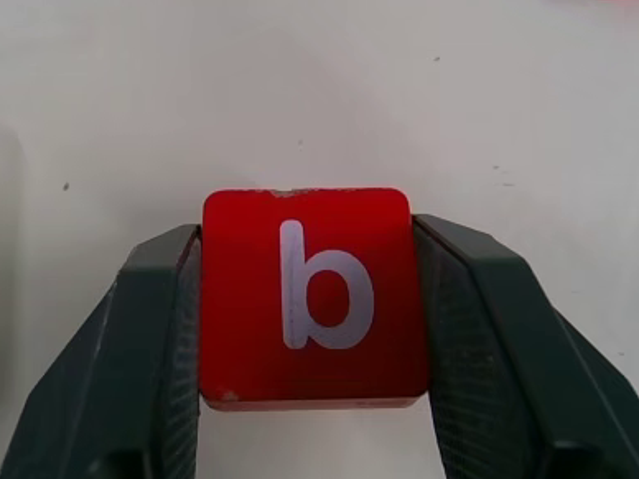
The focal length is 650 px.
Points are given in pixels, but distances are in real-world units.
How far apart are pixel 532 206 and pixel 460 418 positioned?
0.233 feet

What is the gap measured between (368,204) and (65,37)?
0.09 meters

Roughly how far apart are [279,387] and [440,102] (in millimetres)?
80

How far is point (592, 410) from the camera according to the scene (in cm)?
6.5

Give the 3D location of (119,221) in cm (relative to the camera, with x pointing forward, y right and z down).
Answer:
(13.1, -4.1, -0.4)

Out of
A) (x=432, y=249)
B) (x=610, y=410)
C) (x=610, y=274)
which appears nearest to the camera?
(x=610, y=410)

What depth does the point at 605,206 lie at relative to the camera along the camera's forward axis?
139mm

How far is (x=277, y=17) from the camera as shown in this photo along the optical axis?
5.87 inches

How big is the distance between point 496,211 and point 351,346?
0.06 metres

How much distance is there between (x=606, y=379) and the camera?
0.07 m

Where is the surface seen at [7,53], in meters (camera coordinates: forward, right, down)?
(0.138, -0.070, -0.042)

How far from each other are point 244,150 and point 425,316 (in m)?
0.06

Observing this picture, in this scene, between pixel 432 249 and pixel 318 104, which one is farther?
pixel 318 104

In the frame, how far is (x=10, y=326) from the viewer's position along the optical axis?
120mm

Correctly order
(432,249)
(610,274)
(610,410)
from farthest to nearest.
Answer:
(610,274)
(432,249)
(610,410)

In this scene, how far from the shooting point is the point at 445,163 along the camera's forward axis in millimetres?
140

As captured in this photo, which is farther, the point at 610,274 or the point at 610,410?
the point at 610,274

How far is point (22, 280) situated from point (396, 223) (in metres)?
0.07

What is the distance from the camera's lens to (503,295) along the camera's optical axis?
0.239 ft

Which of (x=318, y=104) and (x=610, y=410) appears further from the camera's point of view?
(x=318, y=104)

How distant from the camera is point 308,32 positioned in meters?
0.15

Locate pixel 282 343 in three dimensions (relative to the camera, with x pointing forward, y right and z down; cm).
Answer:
(9.3, -0.5, 1.4)

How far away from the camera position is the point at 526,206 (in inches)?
5.43
